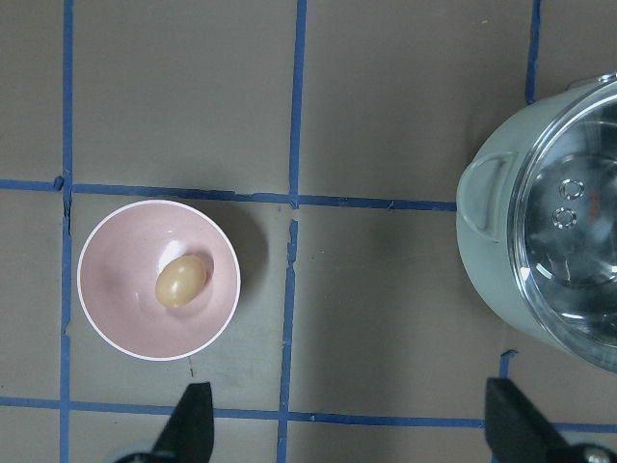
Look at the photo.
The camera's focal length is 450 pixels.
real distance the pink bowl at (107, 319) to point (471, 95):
17.0 inches.
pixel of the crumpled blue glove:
Can't see any crumpled blue glove.
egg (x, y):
(181, 280)
